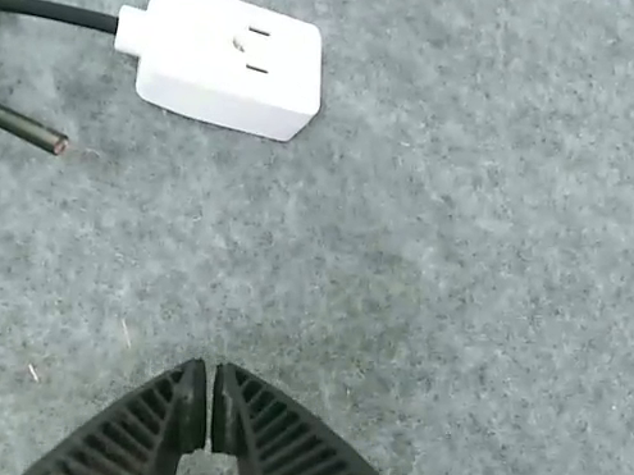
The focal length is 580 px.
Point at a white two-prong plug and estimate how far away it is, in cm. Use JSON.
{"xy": [226, 62], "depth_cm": 15.8}
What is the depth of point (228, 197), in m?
0.17
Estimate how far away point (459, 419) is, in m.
0.18
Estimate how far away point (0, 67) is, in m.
0.16
